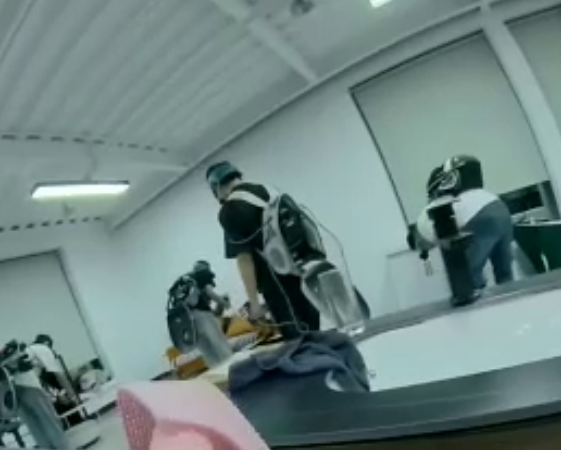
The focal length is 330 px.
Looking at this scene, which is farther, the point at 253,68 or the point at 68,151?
the point at 253,68

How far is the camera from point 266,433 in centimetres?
30.6

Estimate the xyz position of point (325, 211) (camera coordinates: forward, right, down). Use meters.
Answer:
(3.942, 0.500, -0.152)

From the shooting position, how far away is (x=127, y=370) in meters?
4.106

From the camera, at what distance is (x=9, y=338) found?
3040 mm

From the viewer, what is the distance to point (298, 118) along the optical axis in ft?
13.341

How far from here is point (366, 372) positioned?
45.4 centimetres

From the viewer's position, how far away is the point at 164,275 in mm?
4681

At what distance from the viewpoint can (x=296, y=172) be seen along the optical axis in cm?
406.2

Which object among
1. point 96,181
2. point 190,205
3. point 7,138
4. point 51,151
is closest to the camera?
point 7,138

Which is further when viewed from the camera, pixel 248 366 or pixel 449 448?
pixel 248 366

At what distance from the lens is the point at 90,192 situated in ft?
10.598

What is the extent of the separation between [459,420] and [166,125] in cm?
389.4

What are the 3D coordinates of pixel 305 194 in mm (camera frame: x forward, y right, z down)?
(4029, 286, -350)

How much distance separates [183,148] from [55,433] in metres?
3.647

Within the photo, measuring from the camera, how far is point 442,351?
0.430 m

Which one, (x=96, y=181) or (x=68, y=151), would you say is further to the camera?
(x=96, y=181)

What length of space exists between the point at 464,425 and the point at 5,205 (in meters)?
4.346

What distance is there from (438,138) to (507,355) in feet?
12.153

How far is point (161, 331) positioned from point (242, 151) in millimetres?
2971

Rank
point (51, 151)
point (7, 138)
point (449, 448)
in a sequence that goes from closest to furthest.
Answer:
point (449, 448) → point (7, 138) → point (51, 151)

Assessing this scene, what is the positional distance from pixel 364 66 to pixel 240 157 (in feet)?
5.723

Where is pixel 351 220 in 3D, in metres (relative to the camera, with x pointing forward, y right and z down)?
(3.837, 0.775, -0.062)
